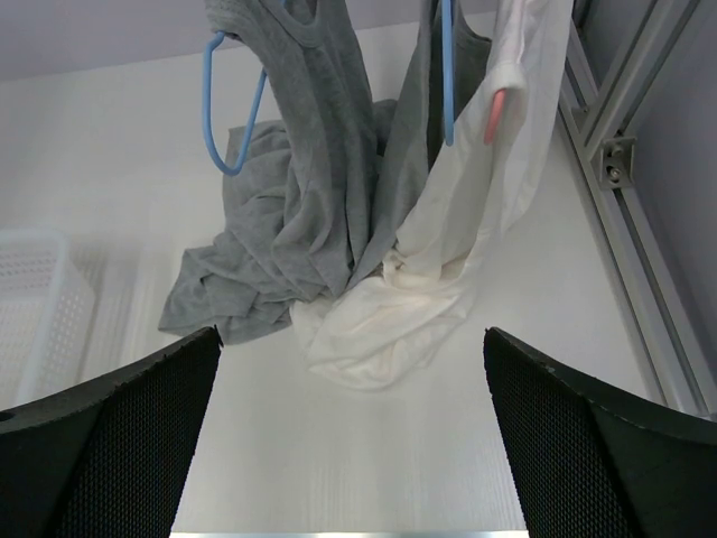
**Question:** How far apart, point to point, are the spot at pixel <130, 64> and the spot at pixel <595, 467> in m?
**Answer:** 0.889

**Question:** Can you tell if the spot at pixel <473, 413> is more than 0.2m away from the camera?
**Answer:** Yes

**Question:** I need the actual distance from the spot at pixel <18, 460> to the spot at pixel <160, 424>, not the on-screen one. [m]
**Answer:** 0.045

